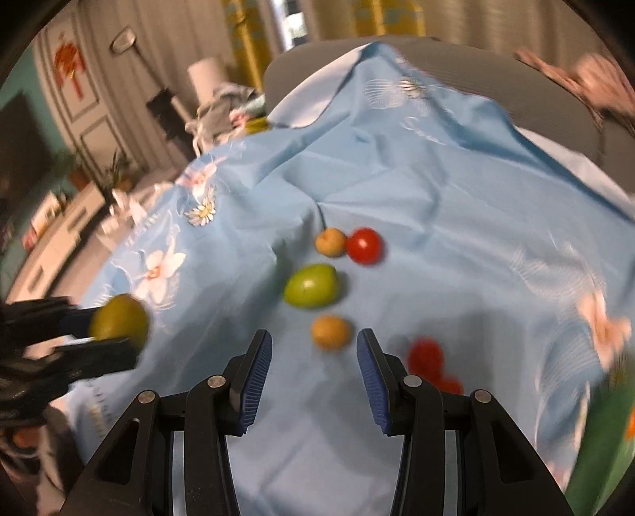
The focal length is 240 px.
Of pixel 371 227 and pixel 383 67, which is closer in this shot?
pixel 371 227

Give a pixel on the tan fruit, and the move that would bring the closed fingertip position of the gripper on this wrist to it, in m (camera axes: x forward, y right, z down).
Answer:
(331,331), offset (0.035, 0.009, 0.004)

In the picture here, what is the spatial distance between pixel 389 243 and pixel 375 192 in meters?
0.06

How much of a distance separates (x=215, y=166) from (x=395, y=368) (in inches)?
14.94

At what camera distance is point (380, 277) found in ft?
0.67

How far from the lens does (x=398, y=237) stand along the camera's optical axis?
8.06 inches

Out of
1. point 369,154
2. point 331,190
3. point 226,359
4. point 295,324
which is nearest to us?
point 226,359

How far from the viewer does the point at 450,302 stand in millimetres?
176

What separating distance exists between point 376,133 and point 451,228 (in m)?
0.25

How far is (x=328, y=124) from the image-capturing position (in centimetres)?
38.3

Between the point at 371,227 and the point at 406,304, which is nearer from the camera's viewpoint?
the point at 406,304

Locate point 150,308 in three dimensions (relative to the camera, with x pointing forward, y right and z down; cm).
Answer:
(22.4, -18.4, 4.0)

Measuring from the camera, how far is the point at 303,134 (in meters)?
0.37

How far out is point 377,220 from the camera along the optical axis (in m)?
0.21

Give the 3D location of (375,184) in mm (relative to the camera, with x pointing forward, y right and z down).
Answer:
(242, 62, -93)

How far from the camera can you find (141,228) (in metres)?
0.33

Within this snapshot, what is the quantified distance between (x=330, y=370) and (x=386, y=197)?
0.17 metres

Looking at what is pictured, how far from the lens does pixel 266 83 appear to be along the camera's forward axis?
473mm
